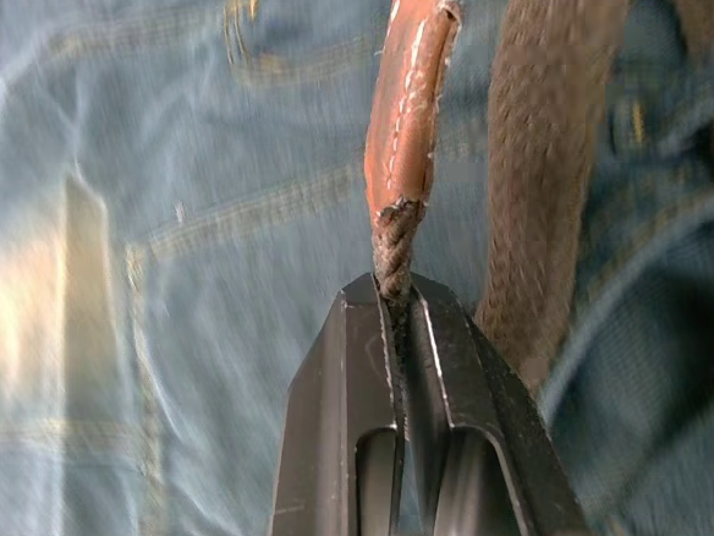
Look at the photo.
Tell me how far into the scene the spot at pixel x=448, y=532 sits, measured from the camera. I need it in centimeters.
6.6 centimeters.
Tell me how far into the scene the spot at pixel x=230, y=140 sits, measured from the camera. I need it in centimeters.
16.9 centimeters.
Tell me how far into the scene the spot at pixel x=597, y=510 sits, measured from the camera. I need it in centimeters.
10.8 centimeters.
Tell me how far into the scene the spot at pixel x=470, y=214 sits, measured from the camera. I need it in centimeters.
12.3 centimeters.
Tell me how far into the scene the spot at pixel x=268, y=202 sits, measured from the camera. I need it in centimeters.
16.0 centimeters.
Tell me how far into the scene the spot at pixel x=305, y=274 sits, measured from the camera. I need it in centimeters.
15.1 centimeters.
